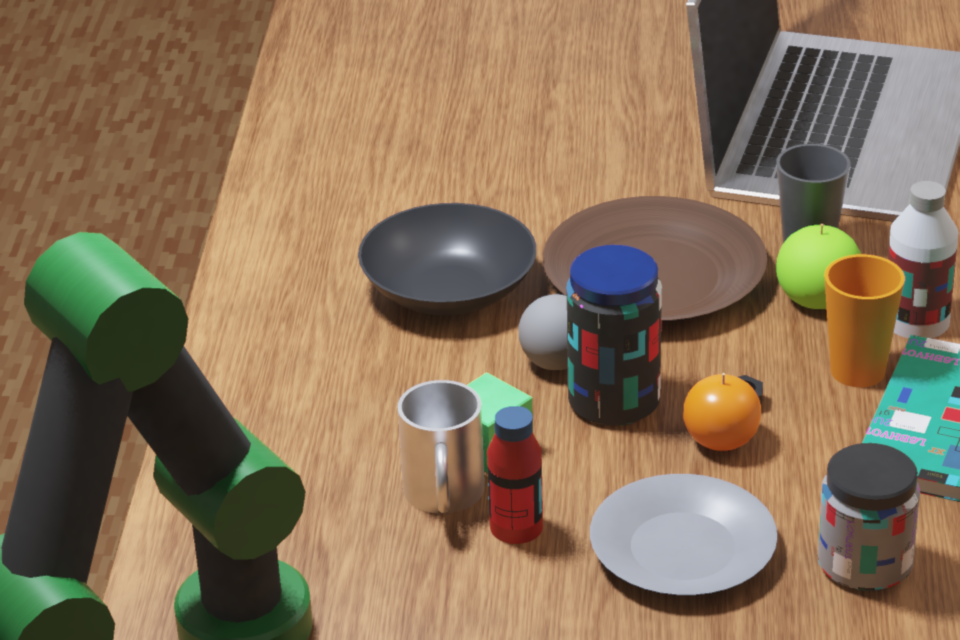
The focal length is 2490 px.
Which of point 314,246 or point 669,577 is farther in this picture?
point 314,246

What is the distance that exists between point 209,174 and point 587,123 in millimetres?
1674

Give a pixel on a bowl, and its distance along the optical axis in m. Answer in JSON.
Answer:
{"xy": [447, 257], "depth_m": 2.340}

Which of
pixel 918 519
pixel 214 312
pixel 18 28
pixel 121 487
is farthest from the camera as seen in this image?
pixel 18 28

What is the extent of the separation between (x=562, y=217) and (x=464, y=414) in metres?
0.399

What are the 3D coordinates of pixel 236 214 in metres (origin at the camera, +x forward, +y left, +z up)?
(2.423, 0.237, 0.103)

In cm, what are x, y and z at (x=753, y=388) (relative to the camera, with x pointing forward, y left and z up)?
(214.8, -23.6, -5.9)

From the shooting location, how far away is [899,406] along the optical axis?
2.114m

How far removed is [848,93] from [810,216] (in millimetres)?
308

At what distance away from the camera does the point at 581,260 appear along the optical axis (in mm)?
2087

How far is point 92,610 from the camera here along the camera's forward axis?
1662 millimetres

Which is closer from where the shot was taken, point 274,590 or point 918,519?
point 274,590

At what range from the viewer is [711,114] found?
2.386 meters

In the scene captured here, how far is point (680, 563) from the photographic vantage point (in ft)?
6.480

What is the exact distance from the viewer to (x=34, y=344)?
12.269 ft

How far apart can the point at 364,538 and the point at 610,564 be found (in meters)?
0.206

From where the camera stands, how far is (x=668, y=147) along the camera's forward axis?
250.1 centimetres

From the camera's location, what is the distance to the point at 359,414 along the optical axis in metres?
2.154
